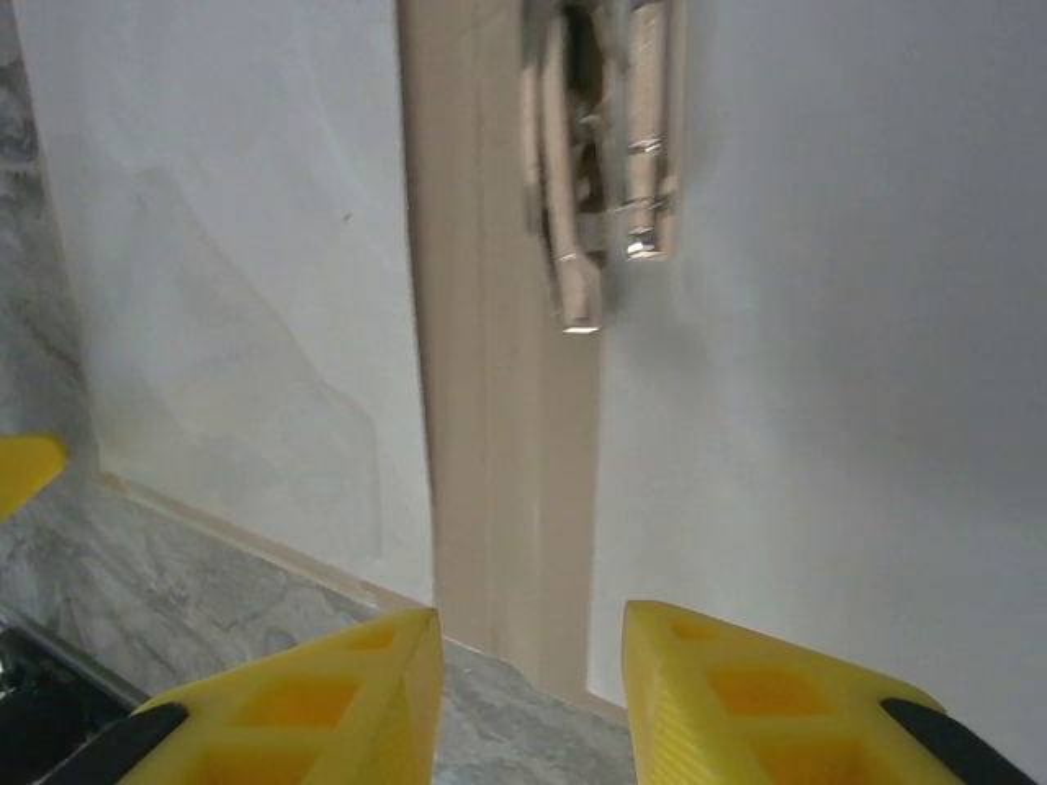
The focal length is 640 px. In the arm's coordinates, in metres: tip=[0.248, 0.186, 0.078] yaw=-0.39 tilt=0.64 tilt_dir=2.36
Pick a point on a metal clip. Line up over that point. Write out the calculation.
Metal clip: at (597, 107)
Spot straight below the gripper: (690, 498)
Error right in the image ≈ -0.022 m
Error up in the image ≈ 0.085 m
Image right, in the arm's axes = (cos(yaw), sin(yaw)) = (cos(-0.39), sin(-0.39)) = (0.925, -0.380)
Image up, in the arm's axes = (-sin(yaw), cos(yaw)) = (0.380, 0.925)
Move = error right × image right + error up × image up = -0.022 × (0.925, -0.380) + 0.085 × (0.380, 0.925) = (0.012, 0.087) m
Target = tip + move = (0.248, 0.186) + (0.012, 0.087) = (0.260, 0.273) m
Distance to move = √(0.012² + 0.087²) = 0.088 m
Lined up before moving (within 0.02 m)? 0.088 ≥ 0.02, so no
